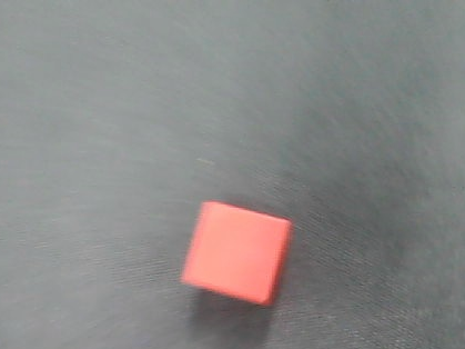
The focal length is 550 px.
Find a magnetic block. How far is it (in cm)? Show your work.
Position in the image: (239, 245)
Edges: (192, 239), (281, 264)
Size in the image = √((281 - 192)² + (264 - 239)²) = 92 px
Real size ≈ 3.6 cm
Distance = focal length × real size / size in the image = 550 × 3.6 / 92 = 21.5 cm
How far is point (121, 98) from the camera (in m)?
0.265
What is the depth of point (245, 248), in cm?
21.5
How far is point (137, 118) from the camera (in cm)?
26.3
